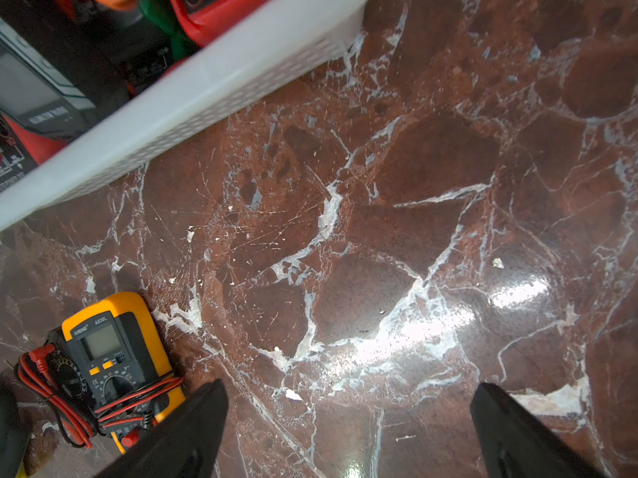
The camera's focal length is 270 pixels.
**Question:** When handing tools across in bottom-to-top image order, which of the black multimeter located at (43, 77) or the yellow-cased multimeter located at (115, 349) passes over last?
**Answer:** the black multimeter

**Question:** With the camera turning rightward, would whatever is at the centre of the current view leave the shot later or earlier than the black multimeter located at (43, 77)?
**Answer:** later

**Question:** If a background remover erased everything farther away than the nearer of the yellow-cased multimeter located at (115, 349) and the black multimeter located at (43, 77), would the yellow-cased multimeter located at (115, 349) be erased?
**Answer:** yes

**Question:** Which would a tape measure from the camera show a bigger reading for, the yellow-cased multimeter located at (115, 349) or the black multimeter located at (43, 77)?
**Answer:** the yellow-cased multimeter

